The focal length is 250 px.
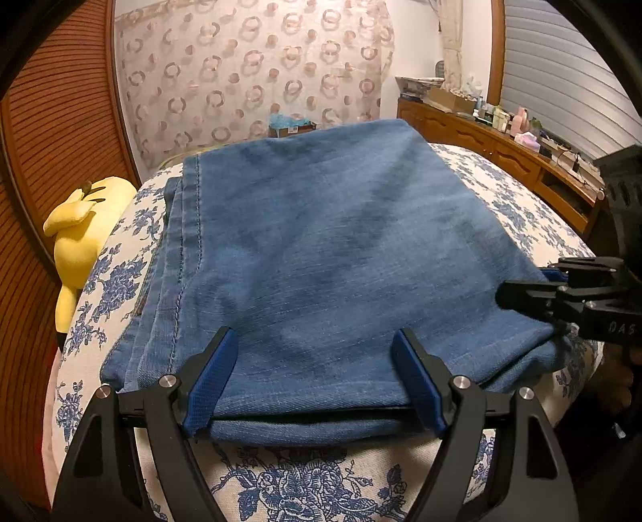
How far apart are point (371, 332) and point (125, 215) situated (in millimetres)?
305

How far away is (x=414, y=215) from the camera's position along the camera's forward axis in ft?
0.515

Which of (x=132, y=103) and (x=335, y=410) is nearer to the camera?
(x=335, y=410)

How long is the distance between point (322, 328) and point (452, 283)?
0.262ft

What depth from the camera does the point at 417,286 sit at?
127 mm

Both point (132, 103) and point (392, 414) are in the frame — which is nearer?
point (392, 414)

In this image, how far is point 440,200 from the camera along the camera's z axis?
0.168m

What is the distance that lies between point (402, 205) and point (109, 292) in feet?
0.785

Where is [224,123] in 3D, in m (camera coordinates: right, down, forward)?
(-0.713, -1.138, 1.612)

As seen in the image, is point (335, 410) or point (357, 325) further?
point (357, 325)

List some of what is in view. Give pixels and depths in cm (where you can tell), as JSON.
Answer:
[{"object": "bed", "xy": [518, 209], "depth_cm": 25.5}, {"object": "yellow plush toy", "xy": [80, 229]}, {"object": "folded blue pants", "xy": [329, 249], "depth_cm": 13.8}]

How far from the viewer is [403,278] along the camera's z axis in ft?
0.426

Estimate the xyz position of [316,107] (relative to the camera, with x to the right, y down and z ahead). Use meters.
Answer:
(0.016, -1.300, 1.699)

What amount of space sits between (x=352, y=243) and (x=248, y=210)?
0.074 meters

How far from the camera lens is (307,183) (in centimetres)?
17.8

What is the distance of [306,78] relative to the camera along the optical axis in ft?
4.953

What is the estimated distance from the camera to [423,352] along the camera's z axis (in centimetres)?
8.6

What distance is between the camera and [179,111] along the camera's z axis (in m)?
1.423
